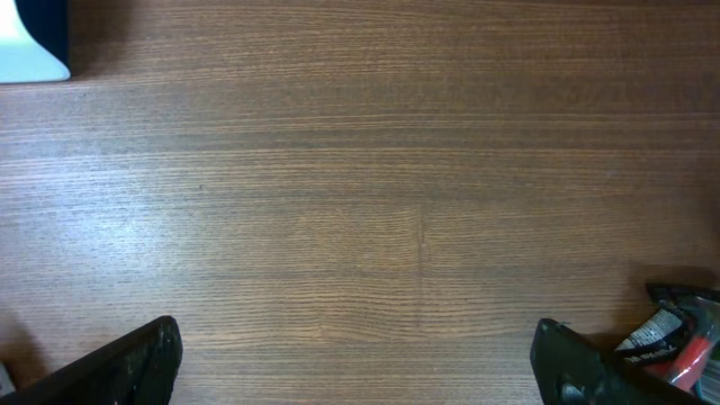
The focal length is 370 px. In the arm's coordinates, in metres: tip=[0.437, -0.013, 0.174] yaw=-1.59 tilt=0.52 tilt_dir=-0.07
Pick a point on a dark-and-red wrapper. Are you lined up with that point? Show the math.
Dark-and-red wrapper: at (675, 336)
Spot straight below the gripper: (350, 269)
Error right in the picture ≈ 0.245 m
Error up in the picture ≈ -0.048 m
Picture right, in the arm's axes = (cos(yaw), sin(yaw)) = (cos(-1.59), sin(-1.59)) = (-0.019, -1.000)
Picture up, in the arm's axes = (-sin(yaw), cos(yaw)) = (1.000, -0.019)
Move = error right × picture right + error up × picture up = 0.245 × (-0.019, -1.000) + (-0.048) × (1.000, -0.019) = (-0.053, -0.244) m
New position = tip + move = (0.437, -0.013) + (-0.053, -0.244) = (0.384, -0.257) m
Length of the move = √((-0.053)² + (-0.244)²) = 0.250 m
Lined up (within 0.02 m)? 0.250 ≥ 0.02, so no
